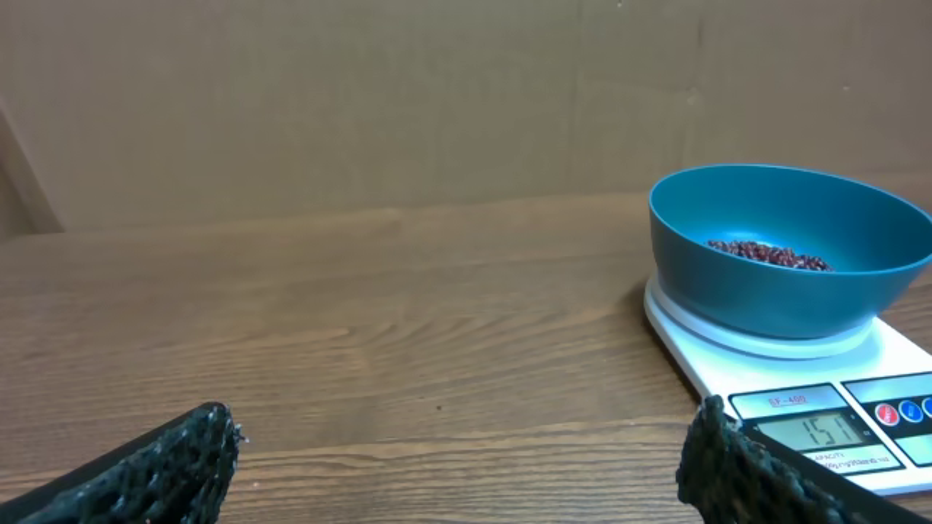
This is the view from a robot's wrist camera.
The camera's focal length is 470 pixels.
Does the scale at (x=833, y=393) appear on the left or right relative to the tool tip? Tell me briefly. Answer: Right.
how far is the scale at (x=833, y=393) in front of gripper along the direction its pointing
I need it in millimetres. Tell me briefly. Answer: The scale at (x=833, y=393): 148 mm.
How far is the bowl at (x=804, y=210) in front of your fingers, counting only the gripper's forward direction, in millimetres? Tell me briefly. Answer: Looks like 280 mm.
Does the bowl at (x=804, y=210) lie on the left-hand or right-hand side of the gripper? Tell me briefly. Answer: The bowl at (x=804, y=210)? right.
